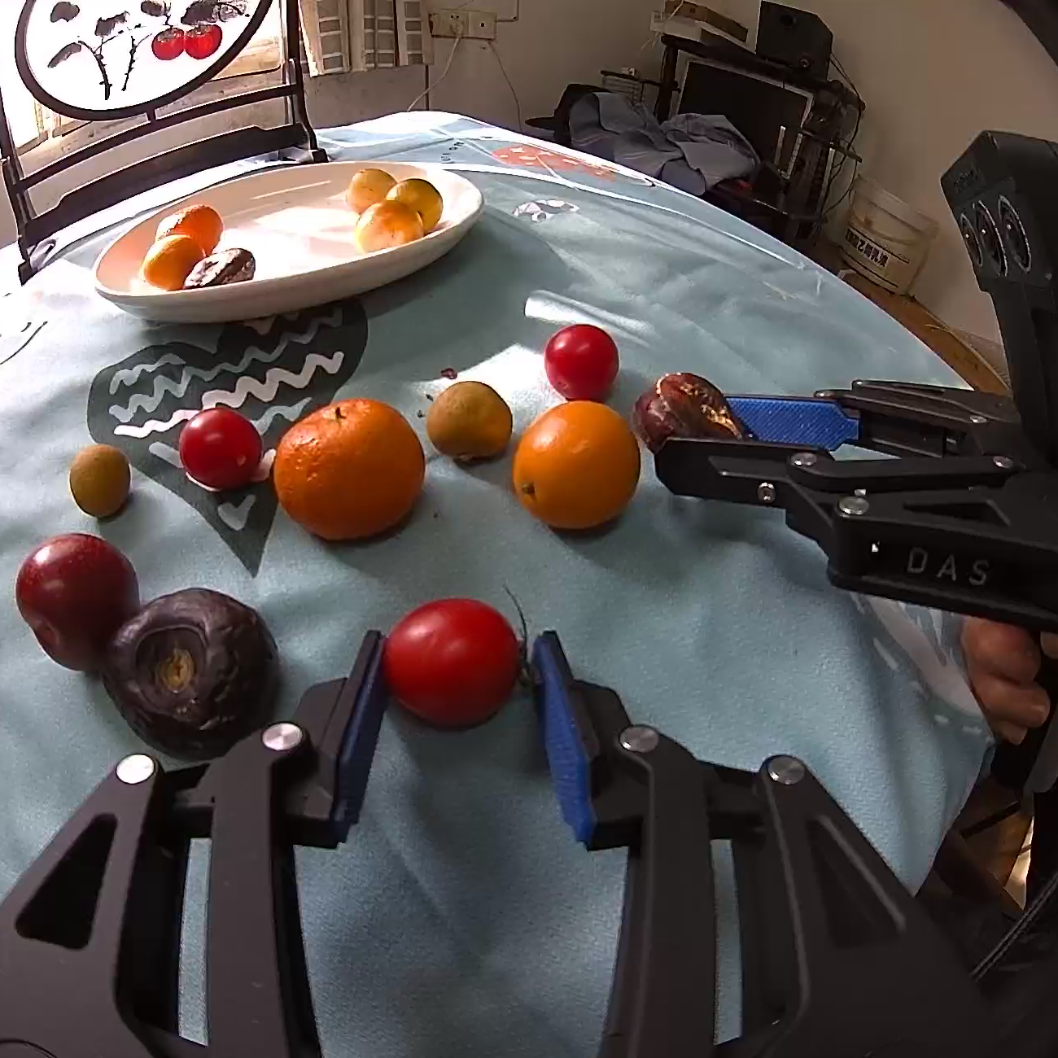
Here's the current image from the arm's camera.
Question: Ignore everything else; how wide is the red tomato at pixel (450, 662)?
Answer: 0.031 metres.

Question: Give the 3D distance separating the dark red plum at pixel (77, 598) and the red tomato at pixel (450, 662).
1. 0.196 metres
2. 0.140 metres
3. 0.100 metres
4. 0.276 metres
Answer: 3

